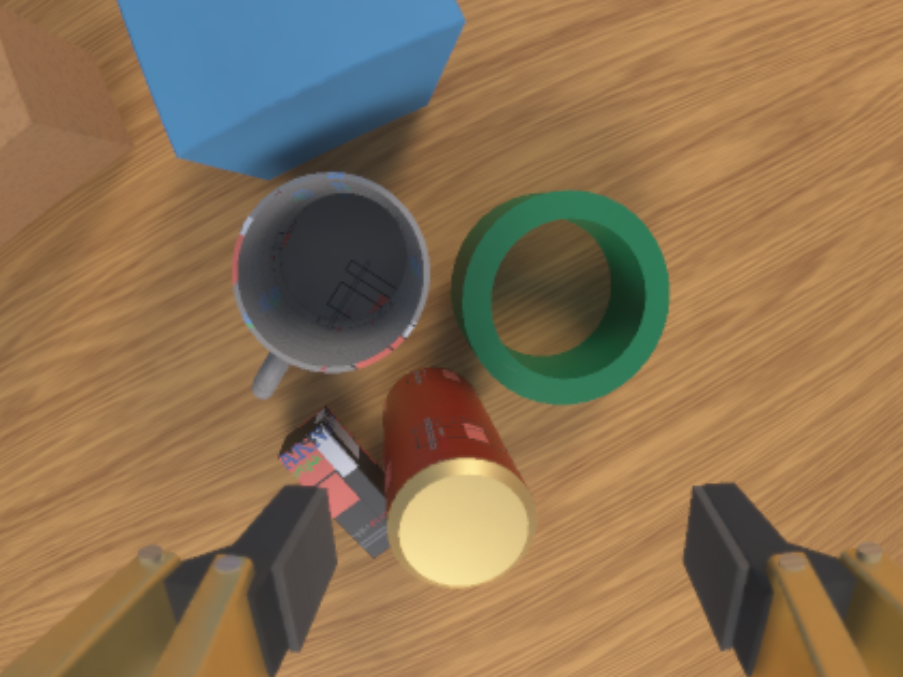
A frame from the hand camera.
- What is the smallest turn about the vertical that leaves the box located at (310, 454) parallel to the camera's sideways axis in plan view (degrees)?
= 53
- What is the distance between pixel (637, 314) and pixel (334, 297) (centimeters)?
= 15.3
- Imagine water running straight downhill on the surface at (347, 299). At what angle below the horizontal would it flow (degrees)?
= 0
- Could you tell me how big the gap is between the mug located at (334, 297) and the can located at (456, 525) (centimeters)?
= 3.2
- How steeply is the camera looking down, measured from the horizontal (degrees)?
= 77
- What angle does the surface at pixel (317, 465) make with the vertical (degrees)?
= 90
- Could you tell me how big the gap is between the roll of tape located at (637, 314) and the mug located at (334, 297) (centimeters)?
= 2.1
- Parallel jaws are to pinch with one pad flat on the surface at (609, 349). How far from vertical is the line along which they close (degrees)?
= 89
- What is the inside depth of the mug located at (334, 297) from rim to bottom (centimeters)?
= 8.7
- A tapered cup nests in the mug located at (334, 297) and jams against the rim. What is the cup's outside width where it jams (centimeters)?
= 7.0
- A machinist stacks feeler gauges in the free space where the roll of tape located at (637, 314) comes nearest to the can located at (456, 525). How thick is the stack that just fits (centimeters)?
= 1.4
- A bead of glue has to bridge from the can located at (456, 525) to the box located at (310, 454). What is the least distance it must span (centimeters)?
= 1.6
